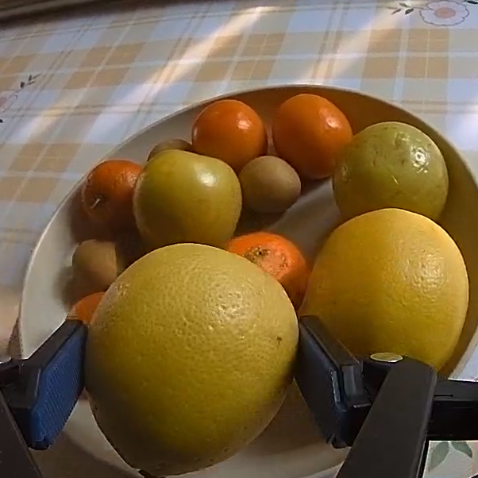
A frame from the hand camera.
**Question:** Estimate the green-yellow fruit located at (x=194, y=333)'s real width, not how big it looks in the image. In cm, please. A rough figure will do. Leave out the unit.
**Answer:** 5

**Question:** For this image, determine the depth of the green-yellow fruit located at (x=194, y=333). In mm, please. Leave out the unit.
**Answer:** 112

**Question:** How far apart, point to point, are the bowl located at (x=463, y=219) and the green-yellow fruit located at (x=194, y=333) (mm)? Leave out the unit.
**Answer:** 144

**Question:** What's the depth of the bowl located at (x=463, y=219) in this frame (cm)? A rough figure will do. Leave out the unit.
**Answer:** 21

